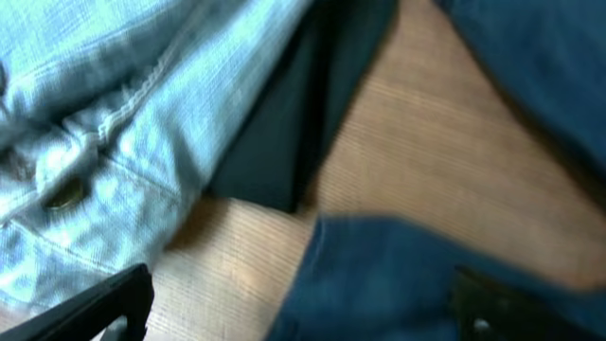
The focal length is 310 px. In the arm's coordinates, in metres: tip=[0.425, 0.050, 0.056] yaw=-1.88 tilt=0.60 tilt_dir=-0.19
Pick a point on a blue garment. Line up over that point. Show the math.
Blue garment: pixel (371, 288)
Spot straight below the gripper: (311, 253)
Error right in the picture ≈ 0.031 m
Error up in the picture ≈ -0.017 m
Picture right, in the arm's axes = (cos(yaw), sin(yaw)) = (cos(-1.88), sin(-1.88)) = (-0.304, -0.953)
Picture up, in the arm's axes = (-sin(yaw), cos(yaw)) = (0.953, -0.304)
Move = error right × picture right + error up × picture up = 0.031 × (-0.304, -0.953) + (-0.017) × (0.953, -0.304) = (-0.026, -0.024) m
New position = tip + move = (0.425, 0.050) + (-0.026, -0.024) = (0.399, 0.026) m
Distance to move = √((-0.026)² + (-0.024)²) = 0.035 m
Already lined up (within 0.02 m)? 0.035 ≥ 0.02, so no
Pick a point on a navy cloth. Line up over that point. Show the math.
Navy cloth: pixel (535, 39)
Spot straight below the gripper: (311, 253)
Error right in the picture ≈ 0.119 m
Error up in the picture ≈ 0.113 m
Picture right, in the arm's axes = (cos(yaw), sin(yaw)) = (cos(-1.88), sin(-1.88)) = (-0.304, -0.953)
Picture up, in the arm's axes = (-sin(yaw), cos(yaw)) = (0.953, -0.304)
Move = error right × picture right + error up × picture up = 0.119 × (-0.304, -0.953) + 0.113 × (0.953, -0.304) = (0.072, -0.148) m
New position = tip + move = (0.425, 0.050) + (0.072, -0.148) = (0.497, -0.098) m
Distance to move = √(0.072² + (-0.148)²) = 0.165 m
Already lined up (within 0.02 m)? 0.165 ≥ 0.02, so no
